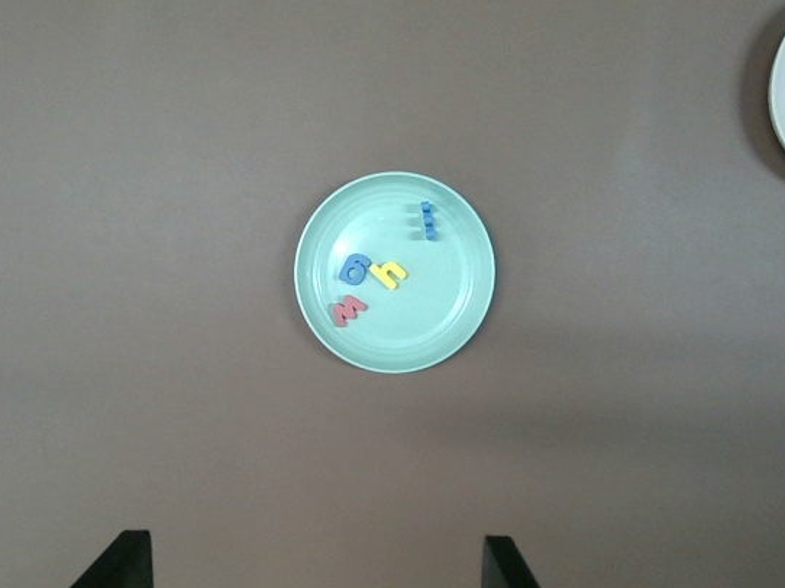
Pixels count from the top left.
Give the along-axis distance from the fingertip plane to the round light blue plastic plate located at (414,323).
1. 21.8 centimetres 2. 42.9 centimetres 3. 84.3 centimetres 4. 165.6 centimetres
2
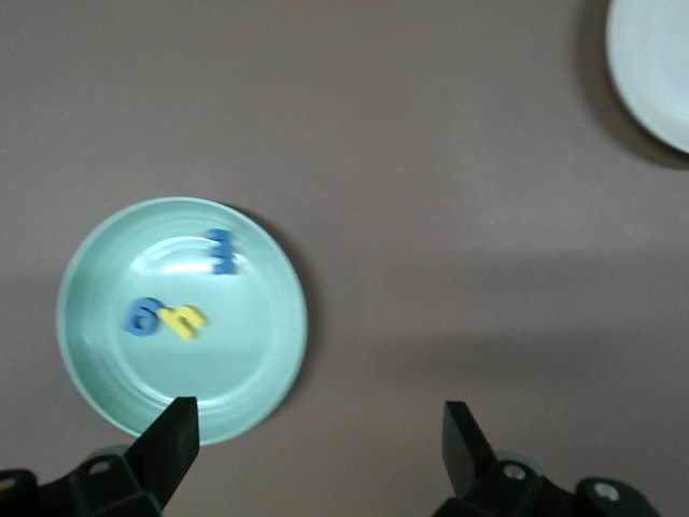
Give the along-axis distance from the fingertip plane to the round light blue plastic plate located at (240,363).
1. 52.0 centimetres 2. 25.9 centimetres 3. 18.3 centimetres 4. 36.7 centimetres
3
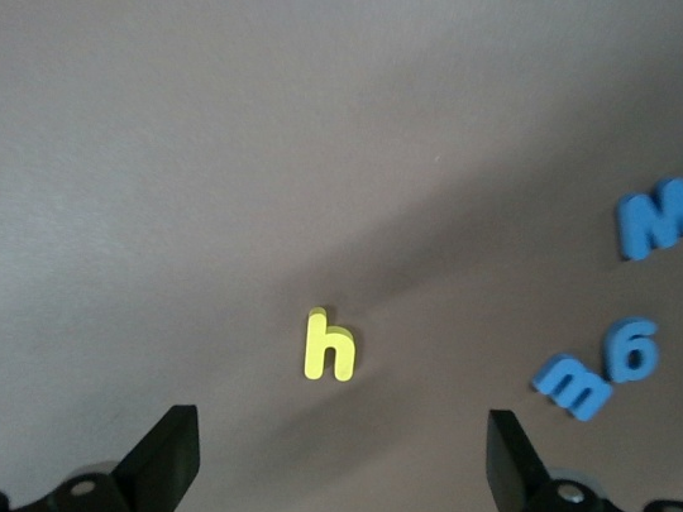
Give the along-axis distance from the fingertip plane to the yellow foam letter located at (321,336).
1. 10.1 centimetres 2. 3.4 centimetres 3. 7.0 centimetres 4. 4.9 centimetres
3
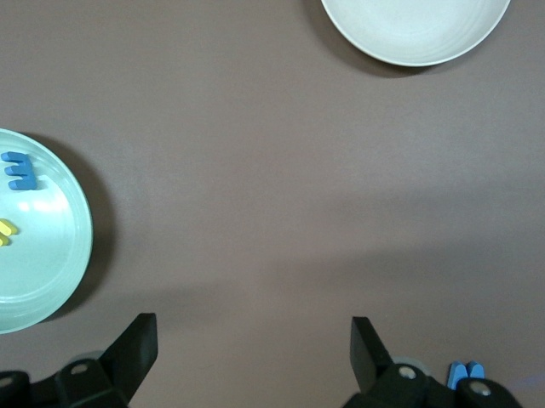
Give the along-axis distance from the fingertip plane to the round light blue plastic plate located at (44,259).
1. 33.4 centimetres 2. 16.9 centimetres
2
